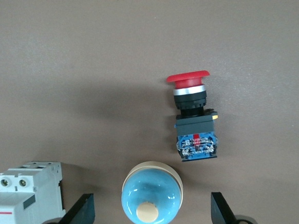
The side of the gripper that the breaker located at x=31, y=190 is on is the left.
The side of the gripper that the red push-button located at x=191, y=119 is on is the right.
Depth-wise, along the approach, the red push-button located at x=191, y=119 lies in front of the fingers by 16 mm.
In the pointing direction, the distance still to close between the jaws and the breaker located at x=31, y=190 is 15 mm.
